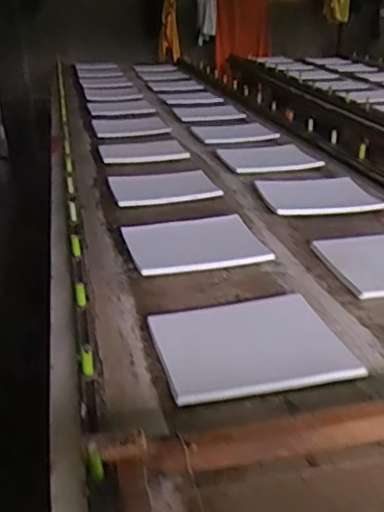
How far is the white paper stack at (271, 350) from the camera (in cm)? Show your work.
Edge pixels: (162, 367), (340, 340)
Physical size: about 27.6 cm
Size in pixels = sqrt((340 - 162)^2 + (367 - 340)^2) = 180 px
Focal length: about 570 px
Depth = focal length * physical size / size in pixels = 570 * 27.6 / 180 = 87.4 cm
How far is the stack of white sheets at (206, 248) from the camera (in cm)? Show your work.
Edge pixels: (128, 253), (257, 238)
Physical size: about 26.8 cm
Size in pixels = sqrt((257 - 128)^2 + (253 - 238)^2) = 130 px
Depth = focal length * physical size / size in pixels = 570 * 26.8 / 130 = 117.5 cm
